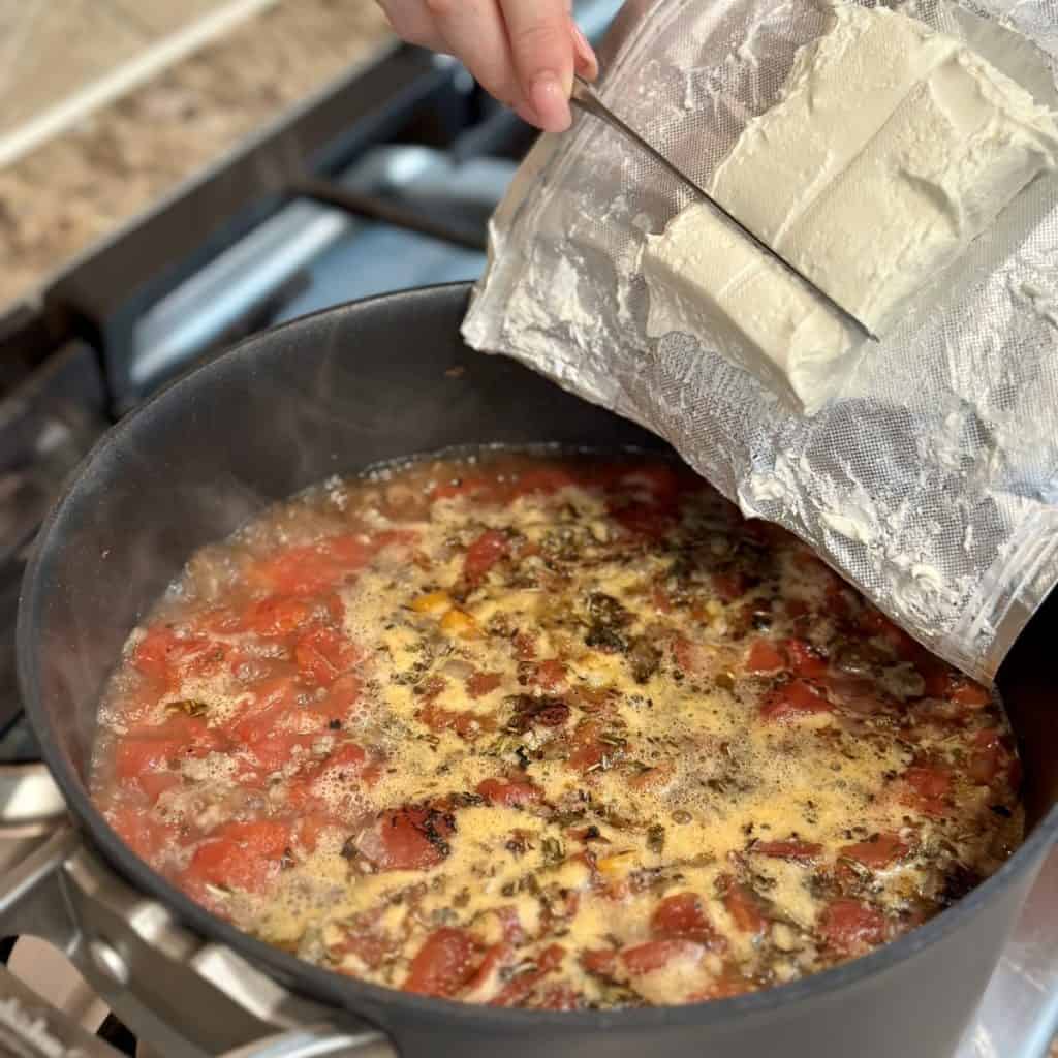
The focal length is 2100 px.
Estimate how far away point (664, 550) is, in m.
0.60
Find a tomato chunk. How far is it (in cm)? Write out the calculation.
Position in the image: (239, 856)
Edges: (185, 877), (289, 836)
Size in the image = sqrt((289 - 185)**2 + (877 - 836)**2) = 112 px
True size ~ 2.7 cm
Distance from the camera = focal length * true size / size in the image = 2100 * 2.7 / 112 = 50.6 cm
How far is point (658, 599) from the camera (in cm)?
58.4
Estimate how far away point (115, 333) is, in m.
0.69
